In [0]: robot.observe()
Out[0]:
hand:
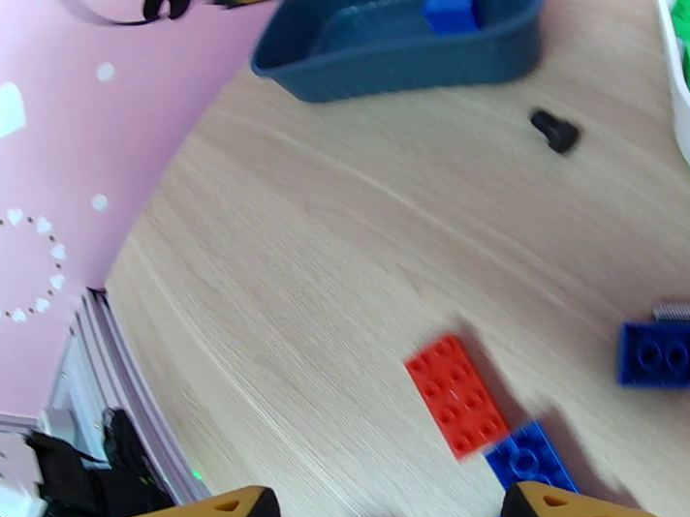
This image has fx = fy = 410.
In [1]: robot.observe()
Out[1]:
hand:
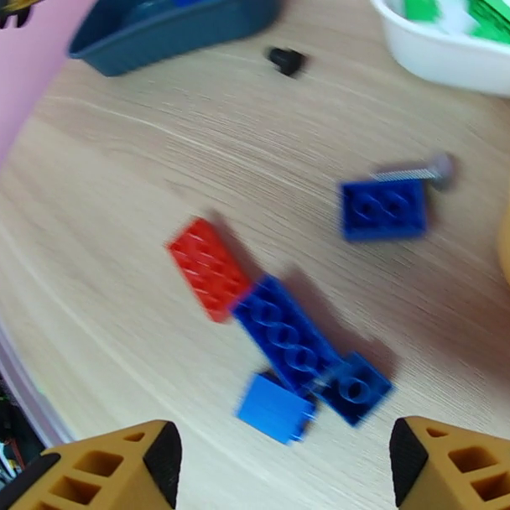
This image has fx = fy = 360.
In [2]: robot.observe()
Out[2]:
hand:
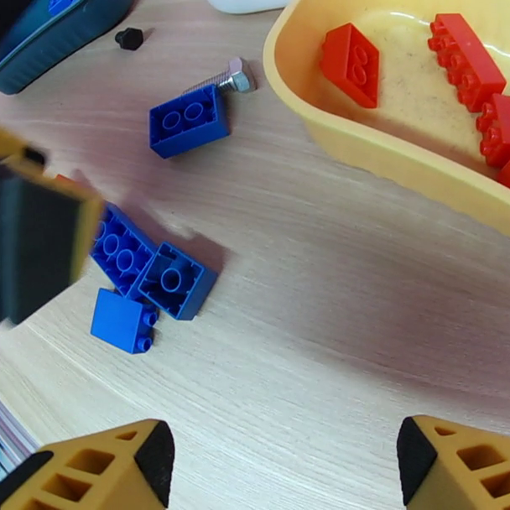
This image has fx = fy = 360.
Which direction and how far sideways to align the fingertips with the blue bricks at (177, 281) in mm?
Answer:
From here, 59 mm to the left.
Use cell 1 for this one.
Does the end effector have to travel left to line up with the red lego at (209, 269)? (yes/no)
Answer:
yes
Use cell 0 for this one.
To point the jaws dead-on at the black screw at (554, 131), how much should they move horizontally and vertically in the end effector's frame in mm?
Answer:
You'd go 100 mm to the right and 80 mm up.
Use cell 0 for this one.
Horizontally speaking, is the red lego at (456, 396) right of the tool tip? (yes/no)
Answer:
yes
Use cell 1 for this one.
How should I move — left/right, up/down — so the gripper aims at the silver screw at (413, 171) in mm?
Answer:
That's 78 mm to the right and 44 mm up.
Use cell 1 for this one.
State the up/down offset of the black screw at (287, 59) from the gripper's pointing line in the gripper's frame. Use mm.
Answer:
It's 115 mm up.
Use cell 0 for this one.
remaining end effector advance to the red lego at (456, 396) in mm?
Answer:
It's 105 mm.
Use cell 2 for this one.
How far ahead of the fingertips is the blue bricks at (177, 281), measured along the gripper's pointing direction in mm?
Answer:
The blue bricks at (177, 281): 109 mm.
